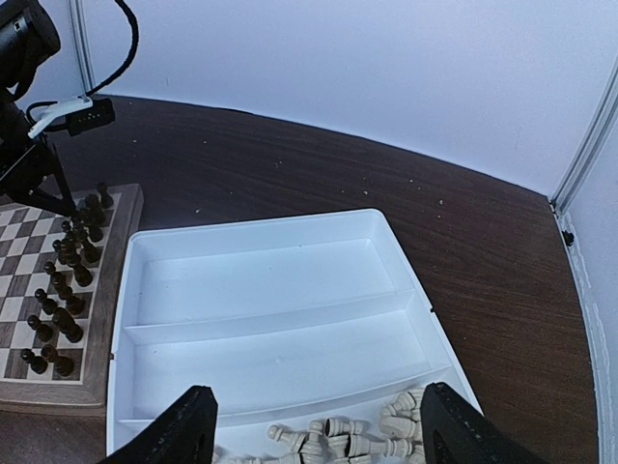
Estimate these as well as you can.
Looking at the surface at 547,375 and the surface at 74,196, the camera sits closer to the surface at 547,375.
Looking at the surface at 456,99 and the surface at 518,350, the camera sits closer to the surface at 518,350.
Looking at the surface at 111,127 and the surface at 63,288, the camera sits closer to the surface at 63,288.
